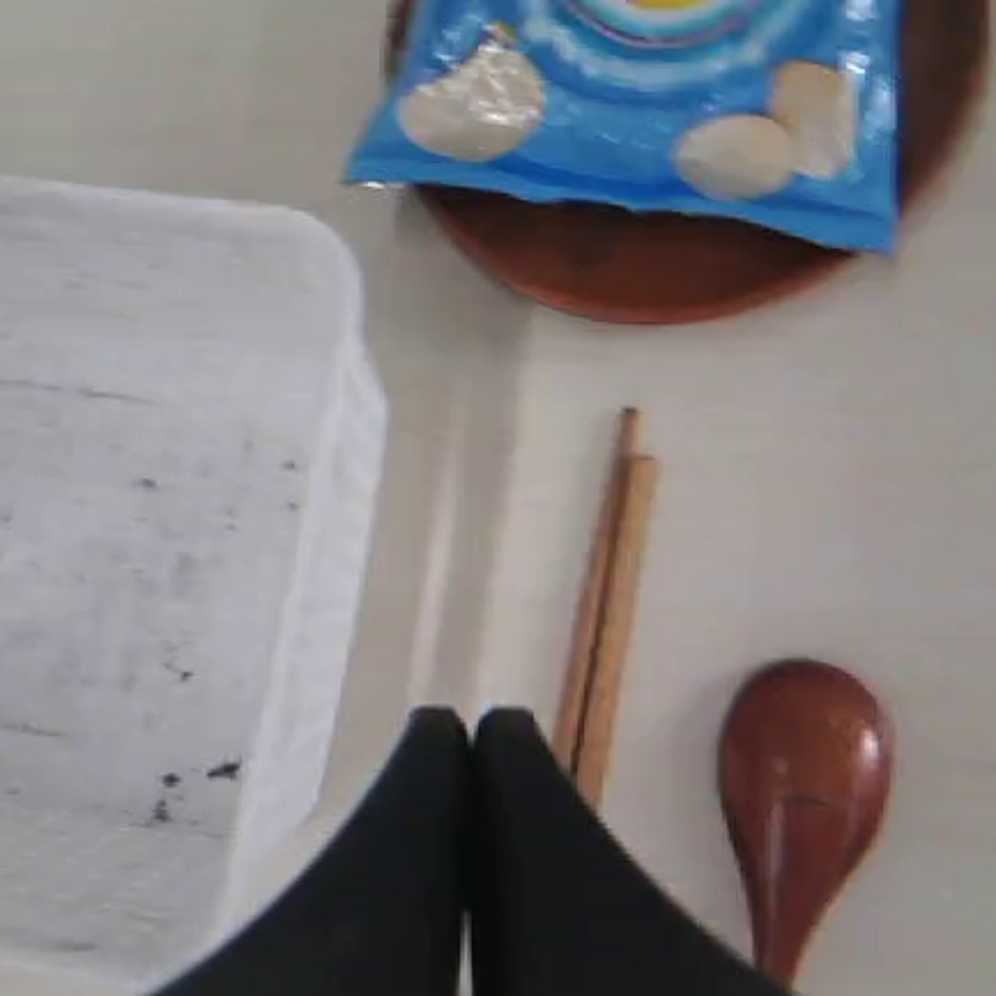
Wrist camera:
How long is the reddish-brown spoon located at (806, 734) from one end to the other? Measure in metres.
Answer: Approx. 0.065 m.
What's the reddish-brown spoon located at (806, 734)'s width? Measure in metres.
Answer: Approx. 0.034 m.
distance camera the reddish-brown spoon located at (806, 734)
Measure in metres.
Answer: Approx. 0.263 m.
Looking at this photo, what's the depth of the chopstick located at (613, 576)? Measure in metres.
Answer: Approx. 0.285 m.
How far is the chopstick located at (613, 576) to the plate located at (603, 263)? Measure in metres.
Answer: Approx. 0.080 m.
